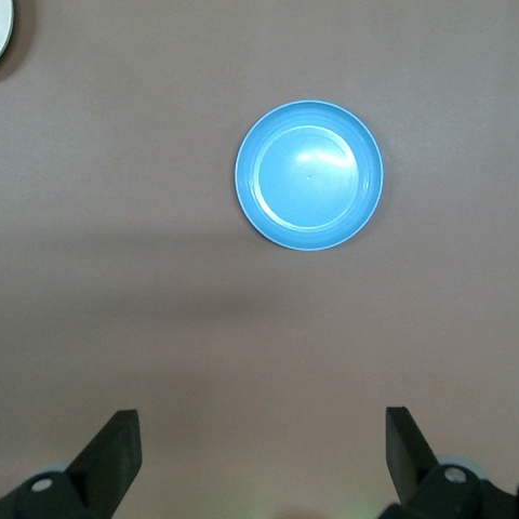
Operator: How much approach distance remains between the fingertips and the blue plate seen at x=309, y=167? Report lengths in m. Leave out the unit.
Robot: 0.426
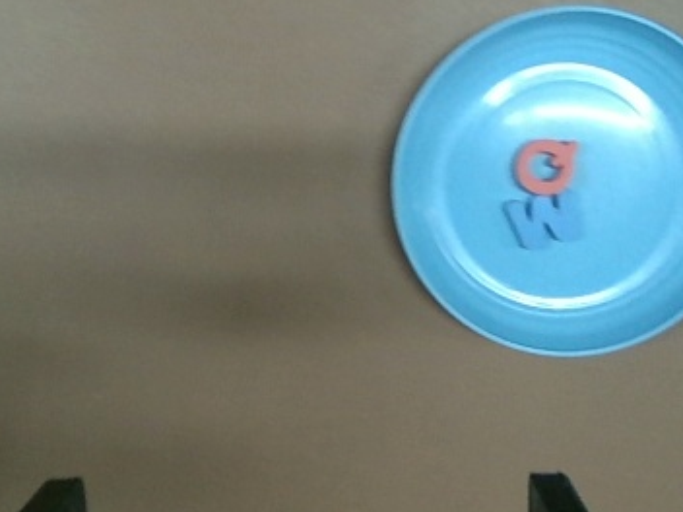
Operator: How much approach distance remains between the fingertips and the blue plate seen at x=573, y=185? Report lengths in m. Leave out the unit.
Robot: 0.278
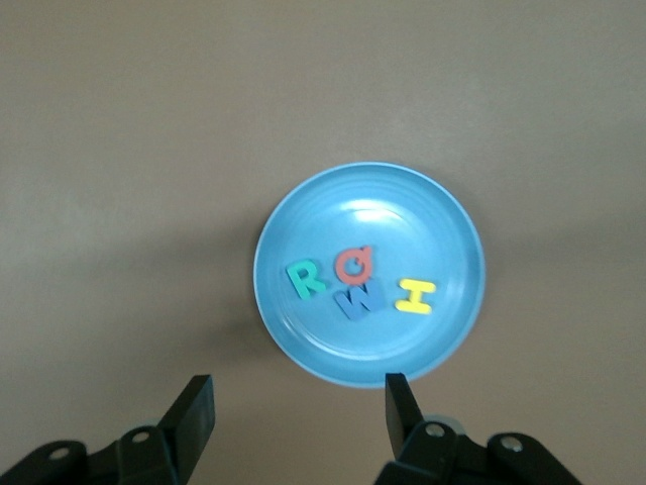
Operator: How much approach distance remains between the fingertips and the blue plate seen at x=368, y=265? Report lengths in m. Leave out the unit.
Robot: 0.187
